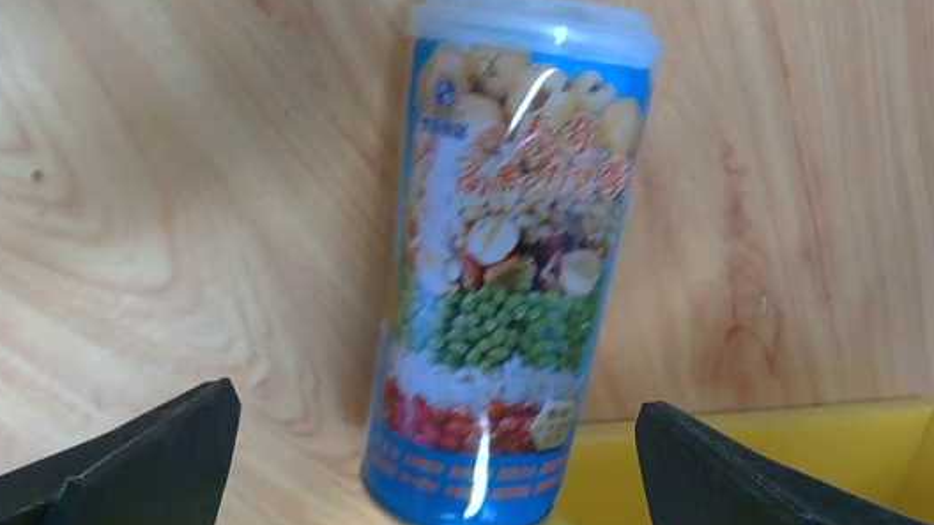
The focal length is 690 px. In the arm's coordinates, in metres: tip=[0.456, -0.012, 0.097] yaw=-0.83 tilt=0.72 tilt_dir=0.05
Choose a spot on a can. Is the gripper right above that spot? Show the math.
Can: pixel (529, 83)
Where the gripper would land: (309, 305)
Gap right in the picture ~ 0.032 m
Gap up in the picture ~ 0.067 m
Picture right, in the arm's axes = (cos(yaw), sin(yaw)) = (cos(-0.83), sin(-0.83)) = (0.675, -0.738)
Picture up, in the arm's axes = (-sin(yaw), cos(yaw)) = (0.738, 0.675)
Move = gap right * picture right + gap up * picture up = 0.032 * (0.675, -0.738) + 0.067 * (0.738, 0.675) = (0.071, 0.022) m
Target = tip + move = (0.456, -0.012) + (0.071, 0.022) = (0.527, 0.010) m
Length of the move = sqrt(0.071**2 + 0.022**2) = 0.074 m
Lined up (within 0.02 m)? 0.074 >= 0.02, so no
